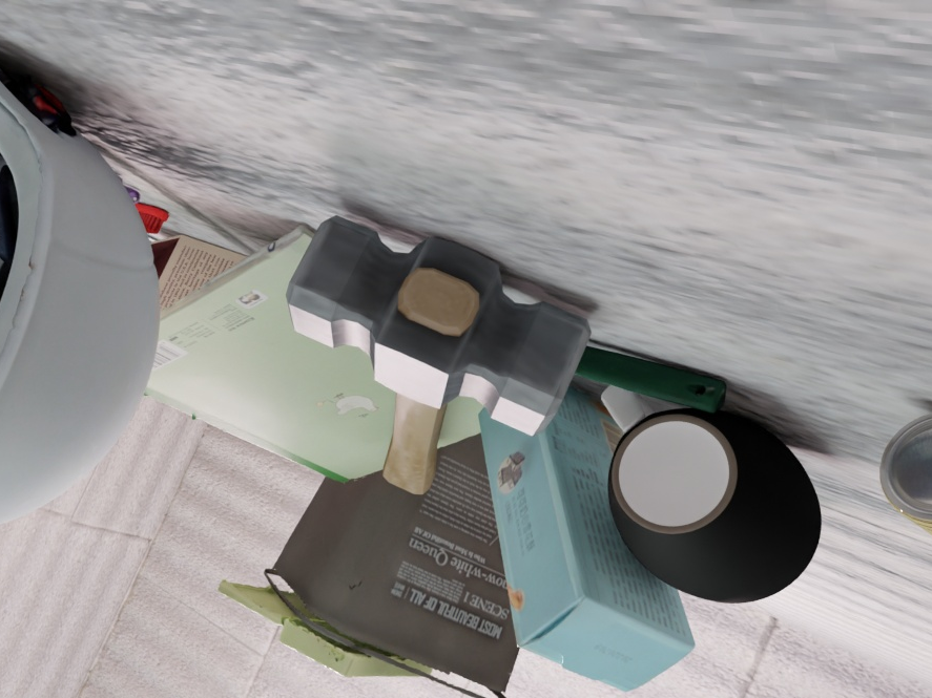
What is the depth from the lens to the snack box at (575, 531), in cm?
52.4
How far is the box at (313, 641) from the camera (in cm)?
81.1
